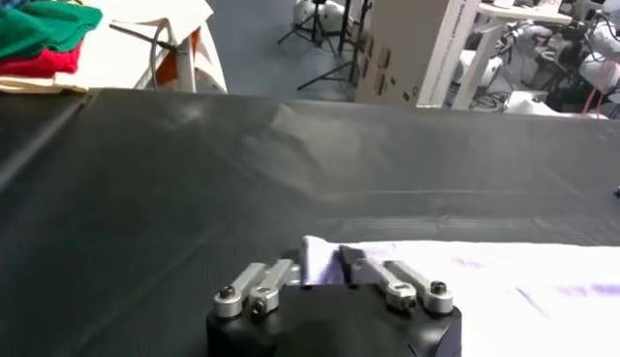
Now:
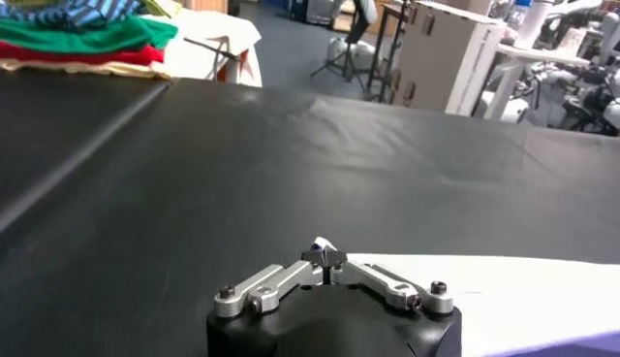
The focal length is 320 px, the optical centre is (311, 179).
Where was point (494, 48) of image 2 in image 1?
[474, 10]
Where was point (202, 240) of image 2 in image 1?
out of view
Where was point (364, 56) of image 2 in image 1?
[334, 17]
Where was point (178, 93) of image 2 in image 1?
[96, 115]
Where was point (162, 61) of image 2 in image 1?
[72, 68]
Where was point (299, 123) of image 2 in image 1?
[259, 148]
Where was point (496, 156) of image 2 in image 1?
[503, 170]
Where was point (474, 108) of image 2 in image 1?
[454, 73]
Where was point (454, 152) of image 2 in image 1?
[454, 171]
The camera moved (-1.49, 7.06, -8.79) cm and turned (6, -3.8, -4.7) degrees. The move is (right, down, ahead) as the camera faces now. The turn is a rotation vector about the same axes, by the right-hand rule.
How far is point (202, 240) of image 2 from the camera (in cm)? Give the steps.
Match in image 1: out of view, so can't triangulate
Depth ≈ 23.6 cm
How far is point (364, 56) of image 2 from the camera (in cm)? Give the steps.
Match in image 1: (334, 17)
Lens distortion: small
Without the rotation = (334, 17) rotated by (-6, 3.8, 4.7) degrees = (365, 59)
Disparity in y = 59 - 56 = 3 px, too small to triangulate
Depth ≈ 357.2 cm
